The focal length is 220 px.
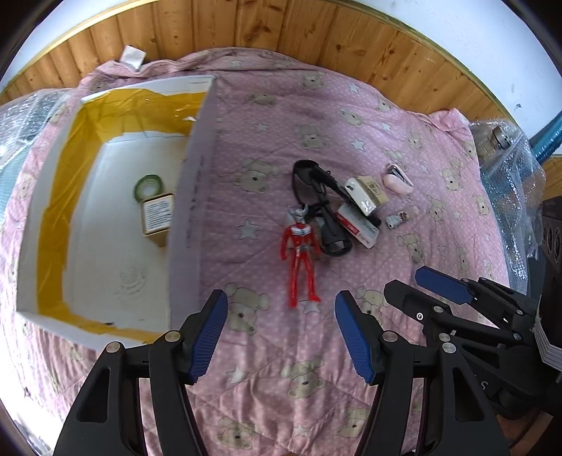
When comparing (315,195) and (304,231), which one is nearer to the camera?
(304,231)

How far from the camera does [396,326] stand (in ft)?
0.889

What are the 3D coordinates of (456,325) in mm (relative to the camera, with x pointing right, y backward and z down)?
(97, -82, 49)

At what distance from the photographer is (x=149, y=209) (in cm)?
21.2

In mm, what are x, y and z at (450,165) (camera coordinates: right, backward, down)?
(427, -396, -181)

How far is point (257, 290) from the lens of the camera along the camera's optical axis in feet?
0.846

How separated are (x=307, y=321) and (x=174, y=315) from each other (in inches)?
6.73

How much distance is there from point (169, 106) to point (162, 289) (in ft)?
0.827

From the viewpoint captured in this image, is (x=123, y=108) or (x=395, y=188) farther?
(x=395, y=188)

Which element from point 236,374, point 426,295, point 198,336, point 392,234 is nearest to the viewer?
point 198,336

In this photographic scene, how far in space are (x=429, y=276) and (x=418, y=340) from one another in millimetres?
195

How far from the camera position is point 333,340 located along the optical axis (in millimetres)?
253

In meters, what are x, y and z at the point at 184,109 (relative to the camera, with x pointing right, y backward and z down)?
(-0.137, -0.246, -0.184)

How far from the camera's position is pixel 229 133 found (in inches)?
12.56

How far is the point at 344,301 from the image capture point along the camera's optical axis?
10.6 cm

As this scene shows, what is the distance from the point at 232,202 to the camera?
285mm

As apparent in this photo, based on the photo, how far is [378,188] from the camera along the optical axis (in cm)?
30.1

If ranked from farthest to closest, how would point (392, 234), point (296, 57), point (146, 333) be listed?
point (296, 57)
point (392, 234)
point (146, 333)

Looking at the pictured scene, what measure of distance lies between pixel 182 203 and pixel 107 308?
20.3cm

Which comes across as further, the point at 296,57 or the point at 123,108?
the point at 296,57

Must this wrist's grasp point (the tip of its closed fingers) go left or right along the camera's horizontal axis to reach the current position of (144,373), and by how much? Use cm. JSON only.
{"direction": "left", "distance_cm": 5.3}

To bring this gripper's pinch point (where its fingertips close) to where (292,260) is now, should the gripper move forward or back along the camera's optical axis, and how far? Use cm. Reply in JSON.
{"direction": "forward", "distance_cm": 12.2}

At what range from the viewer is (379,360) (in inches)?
2.55

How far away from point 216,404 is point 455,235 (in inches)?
20.28

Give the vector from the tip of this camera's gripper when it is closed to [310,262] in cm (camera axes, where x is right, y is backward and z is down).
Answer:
(3.5, -12.1, -0.6)

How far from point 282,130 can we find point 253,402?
41.3 cm

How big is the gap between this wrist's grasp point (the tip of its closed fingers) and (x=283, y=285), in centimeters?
13.5
